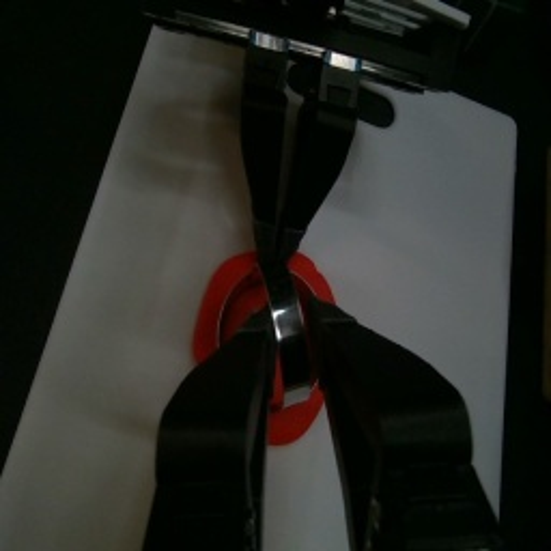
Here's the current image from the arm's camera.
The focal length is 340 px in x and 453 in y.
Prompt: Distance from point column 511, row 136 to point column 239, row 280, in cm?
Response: 23.1 cm.

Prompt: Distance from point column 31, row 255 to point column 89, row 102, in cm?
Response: 8.2 cm.

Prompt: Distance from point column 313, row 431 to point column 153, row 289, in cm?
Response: 11.5 cm.

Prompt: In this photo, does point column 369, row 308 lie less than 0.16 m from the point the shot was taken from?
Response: No.

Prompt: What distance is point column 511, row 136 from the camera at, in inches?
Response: 10.3 in.

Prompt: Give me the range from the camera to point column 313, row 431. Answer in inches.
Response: 7.9 in.

